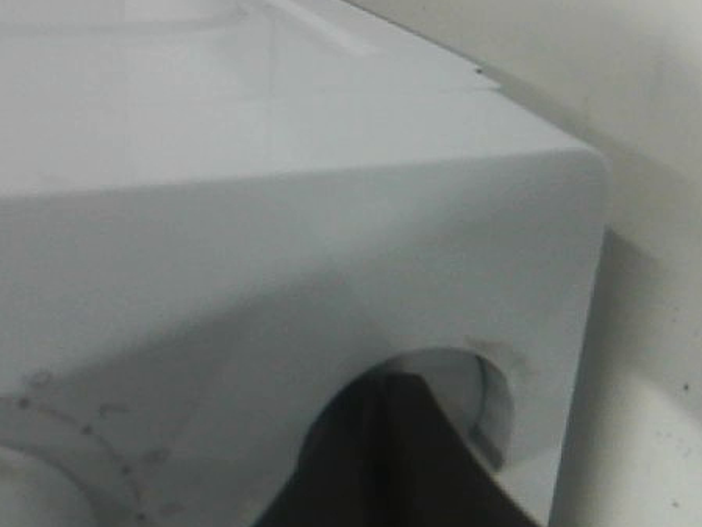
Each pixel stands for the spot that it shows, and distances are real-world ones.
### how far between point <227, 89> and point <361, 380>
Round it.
Around 2 inches.

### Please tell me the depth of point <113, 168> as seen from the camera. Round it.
Around 4 inches.

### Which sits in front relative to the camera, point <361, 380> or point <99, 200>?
Point <99, 200>.

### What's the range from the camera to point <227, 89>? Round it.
Around 5 inches.

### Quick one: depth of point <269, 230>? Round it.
Around 4 inches.

